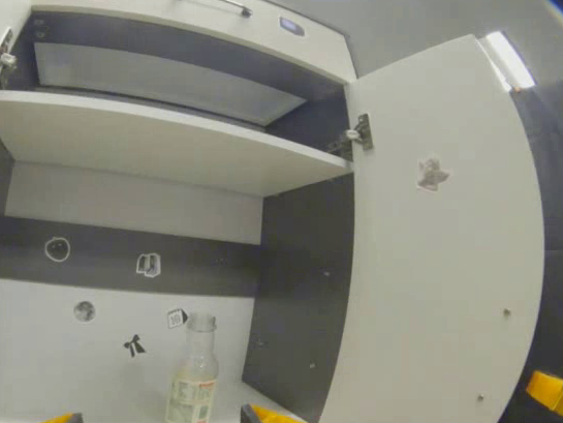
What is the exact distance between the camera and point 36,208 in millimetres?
458

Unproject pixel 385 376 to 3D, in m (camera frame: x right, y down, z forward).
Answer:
(0.151, 0.220, 0.358)

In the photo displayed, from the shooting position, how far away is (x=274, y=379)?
1.787 ft

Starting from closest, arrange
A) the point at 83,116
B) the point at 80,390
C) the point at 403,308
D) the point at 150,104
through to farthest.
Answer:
the point at 83,116 → the point at 403,308 → the point at 80,390 → the point at 150,104

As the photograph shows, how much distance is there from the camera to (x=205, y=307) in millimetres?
603

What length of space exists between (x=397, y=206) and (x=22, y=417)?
613 millimetres

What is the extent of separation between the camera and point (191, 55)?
1.459 ft

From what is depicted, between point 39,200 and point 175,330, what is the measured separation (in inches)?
14.92

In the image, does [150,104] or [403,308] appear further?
[150,104]

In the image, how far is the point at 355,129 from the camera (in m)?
0.49

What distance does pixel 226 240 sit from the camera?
0.65 metres

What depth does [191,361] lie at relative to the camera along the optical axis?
38.0 cm

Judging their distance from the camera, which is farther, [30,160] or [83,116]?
[30,160]

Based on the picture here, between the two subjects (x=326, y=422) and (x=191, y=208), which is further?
(x=191, y=208)

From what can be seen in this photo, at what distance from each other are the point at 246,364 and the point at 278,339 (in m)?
0.13

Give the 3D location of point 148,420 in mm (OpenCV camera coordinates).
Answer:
(-175, 365, 382)

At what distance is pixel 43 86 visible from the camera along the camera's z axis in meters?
0.47

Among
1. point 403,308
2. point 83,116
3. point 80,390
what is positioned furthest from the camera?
point 80,390

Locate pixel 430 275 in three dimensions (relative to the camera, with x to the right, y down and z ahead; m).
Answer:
(0.181, 0.075, 0.356)

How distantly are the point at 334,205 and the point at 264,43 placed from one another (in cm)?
29.6

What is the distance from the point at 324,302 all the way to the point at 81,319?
0.42 meters

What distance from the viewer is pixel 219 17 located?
1.317ft

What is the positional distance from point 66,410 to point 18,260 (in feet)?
1.01
